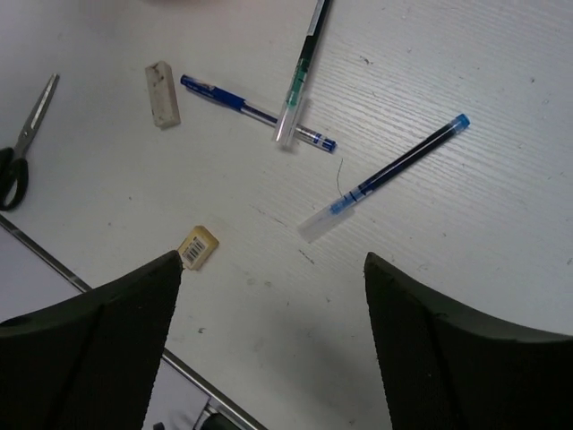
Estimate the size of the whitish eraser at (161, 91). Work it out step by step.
Real size: about 5.7 cm
Edge pixels: (156, 62), (168, 128)
Size in pixels = sqrt((168 - 156)^2 + (128 - 62)^2) = 67 px
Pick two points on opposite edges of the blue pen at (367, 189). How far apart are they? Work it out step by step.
Real size: about 14.2 cm
Edge pixels: (302, 236), (468, 119)
Size in pixels = sqrt((468 - 302)^2 + (236 - 119)^2) = 203 px
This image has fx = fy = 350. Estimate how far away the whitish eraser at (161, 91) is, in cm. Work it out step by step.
Depth = focal length * real size / size in pixels = 350 * 5.7 / 67 = 29.8 cm
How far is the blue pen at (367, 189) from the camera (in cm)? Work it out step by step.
Depth = focal length * real size / size in pixels = 350 * 14.2 / 203 = 24.5 cm
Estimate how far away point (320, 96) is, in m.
0.269
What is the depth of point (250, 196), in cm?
29.0
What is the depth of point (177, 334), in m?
0.315
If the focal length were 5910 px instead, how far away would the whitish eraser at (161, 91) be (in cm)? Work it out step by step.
Depth = focal length * real size / size in pixels = 5910 * 5.7 / 67 = 502.8 cm
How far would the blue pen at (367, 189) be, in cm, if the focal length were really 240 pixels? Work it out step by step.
Depth = focal length * real size / size in pixels = 240 * 14.2 / 203 = 16.8 cm
